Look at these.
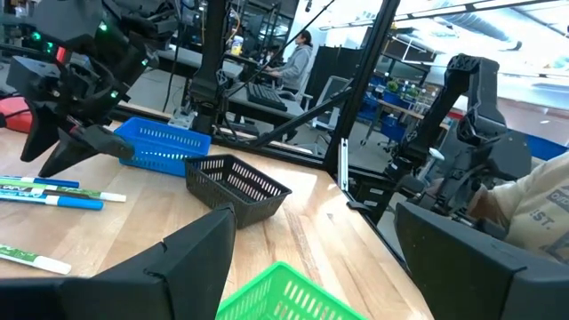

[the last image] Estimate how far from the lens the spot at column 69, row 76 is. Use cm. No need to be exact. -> 32
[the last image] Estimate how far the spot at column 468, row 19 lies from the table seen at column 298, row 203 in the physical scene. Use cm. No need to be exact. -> 446
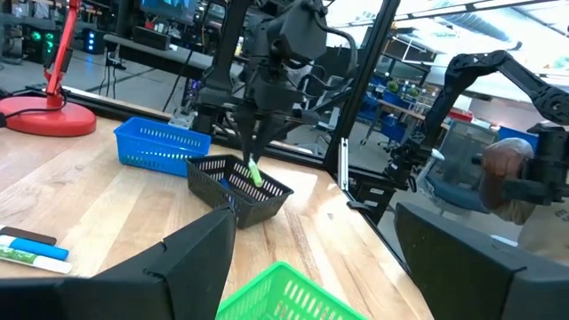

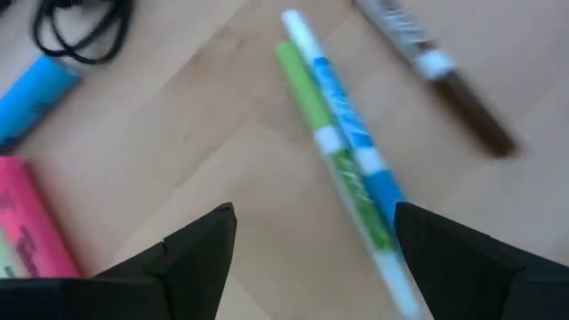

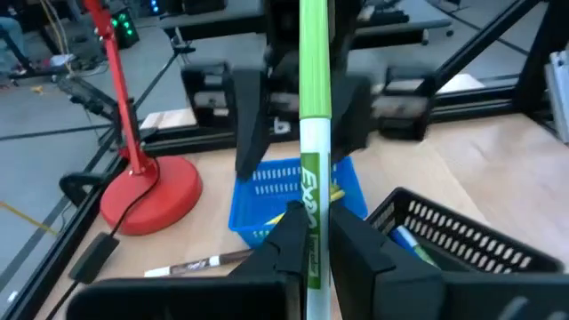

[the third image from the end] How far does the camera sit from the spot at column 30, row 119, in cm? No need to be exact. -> 48
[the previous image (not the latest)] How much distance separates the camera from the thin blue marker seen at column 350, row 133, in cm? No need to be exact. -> 13
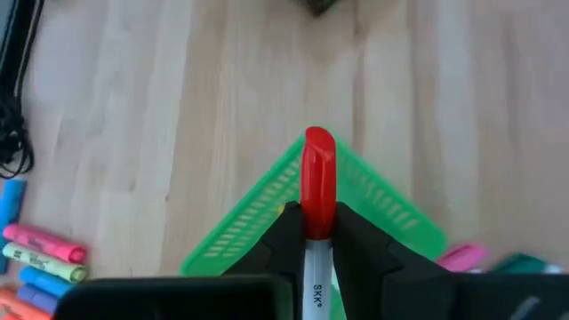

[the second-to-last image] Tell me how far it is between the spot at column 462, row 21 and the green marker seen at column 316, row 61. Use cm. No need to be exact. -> 404
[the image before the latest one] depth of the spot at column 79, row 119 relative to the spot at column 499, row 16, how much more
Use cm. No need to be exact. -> 234
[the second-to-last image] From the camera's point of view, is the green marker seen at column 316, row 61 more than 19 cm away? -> nope
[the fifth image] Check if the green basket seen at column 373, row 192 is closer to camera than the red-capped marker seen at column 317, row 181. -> nope
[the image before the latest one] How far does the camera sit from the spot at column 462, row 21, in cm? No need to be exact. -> 325
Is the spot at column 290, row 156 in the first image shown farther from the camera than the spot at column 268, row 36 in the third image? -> yep
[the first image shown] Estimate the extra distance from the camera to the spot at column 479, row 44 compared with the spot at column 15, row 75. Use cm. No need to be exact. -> 369
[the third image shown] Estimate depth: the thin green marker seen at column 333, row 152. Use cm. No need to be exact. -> 13
